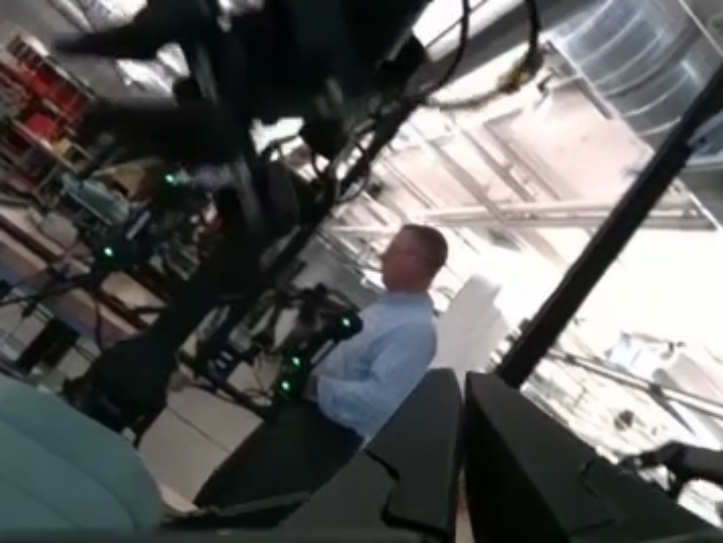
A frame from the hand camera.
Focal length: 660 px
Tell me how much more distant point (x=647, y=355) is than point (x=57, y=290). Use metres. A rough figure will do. ~2.8 meters
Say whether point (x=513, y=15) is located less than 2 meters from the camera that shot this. no
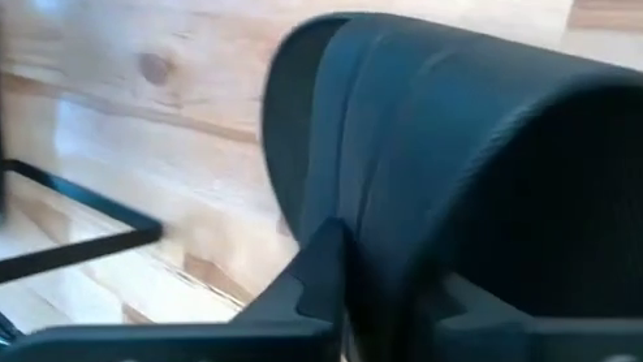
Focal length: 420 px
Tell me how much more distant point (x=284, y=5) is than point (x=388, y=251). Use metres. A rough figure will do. ~0.1 meters
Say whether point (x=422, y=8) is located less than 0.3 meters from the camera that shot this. yes
